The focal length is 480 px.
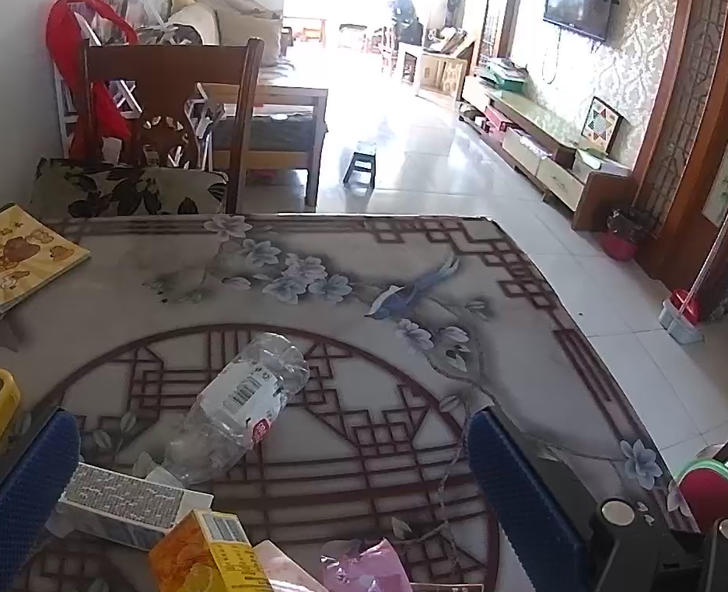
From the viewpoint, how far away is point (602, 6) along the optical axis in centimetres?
238.1

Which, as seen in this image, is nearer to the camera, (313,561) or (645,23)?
(313,561)

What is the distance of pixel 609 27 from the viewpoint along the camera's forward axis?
244.6 centimetres

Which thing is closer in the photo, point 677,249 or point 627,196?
point 677,249

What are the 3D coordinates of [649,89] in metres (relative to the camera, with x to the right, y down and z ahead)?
(1.735, -1.145, 2.248)

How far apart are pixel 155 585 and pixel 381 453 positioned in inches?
8.65

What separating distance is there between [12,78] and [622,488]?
1.147 m

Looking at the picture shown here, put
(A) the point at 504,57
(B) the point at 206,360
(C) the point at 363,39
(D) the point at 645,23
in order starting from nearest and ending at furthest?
(B) the point at 206,360 → (D) the point at 645,23 → (A) the point at 504,57 → (C) the point at 363,39

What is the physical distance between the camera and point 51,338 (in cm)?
42.9

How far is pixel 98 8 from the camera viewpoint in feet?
2.999

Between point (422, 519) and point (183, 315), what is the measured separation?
12.82 inches

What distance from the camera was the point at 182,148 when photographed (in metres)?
0.949

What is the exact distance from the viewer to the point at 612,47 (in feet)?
8.100

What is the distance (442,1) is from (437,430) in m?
5.131

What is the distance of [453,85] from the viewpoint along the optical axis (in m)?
4.348

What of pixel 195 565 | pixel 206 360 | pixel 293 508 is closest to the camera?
pixel 195 565

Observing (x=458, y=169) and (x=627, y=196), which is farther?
(x=458, y=169)

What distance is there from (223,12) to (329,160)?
1.476m

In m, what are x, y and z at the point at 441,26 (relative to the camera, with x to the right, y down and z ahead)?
(0.938, -2.821, 4.493)

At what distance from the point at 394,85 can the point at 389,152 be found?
1.815 m

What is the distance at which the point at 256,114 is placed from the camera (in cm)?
213.5

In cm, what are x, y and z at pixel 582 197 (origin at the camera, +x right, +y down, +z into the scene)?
(127.7, -54.1, 250.8)

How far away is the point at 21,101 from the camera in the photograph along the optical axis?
2.366 feet
